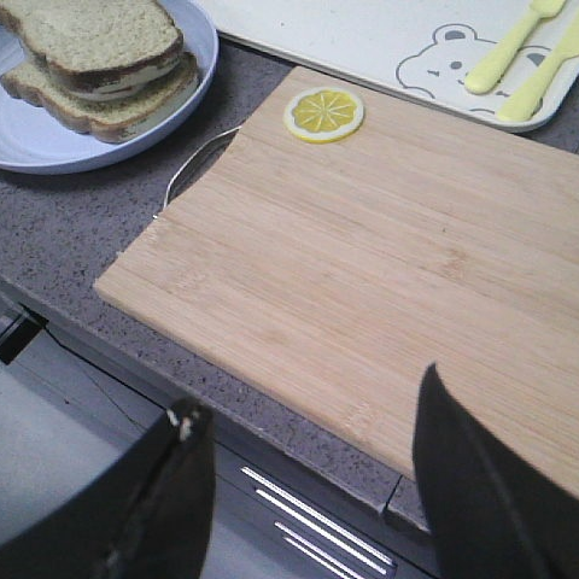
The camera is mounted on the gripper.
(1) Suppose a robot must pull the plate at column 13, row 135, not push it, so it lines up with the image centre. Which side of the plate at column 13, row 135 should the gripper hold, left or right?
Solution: Right.
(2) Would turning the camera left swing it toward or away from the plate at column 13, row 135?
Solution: Toward.
